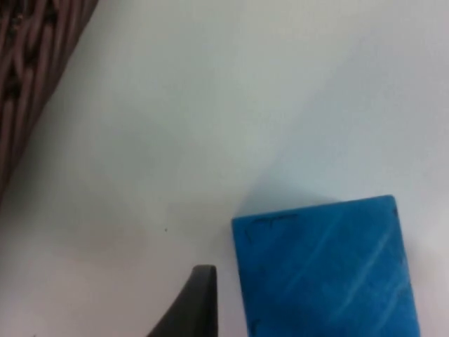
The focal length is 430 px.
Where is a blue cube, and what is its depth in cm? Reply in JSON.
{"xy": [327, 269], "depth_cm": 12.3}
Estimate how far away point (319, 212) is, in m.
0.12
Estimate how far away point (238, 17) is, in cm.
18.0
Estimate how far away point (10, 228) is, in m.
0.17
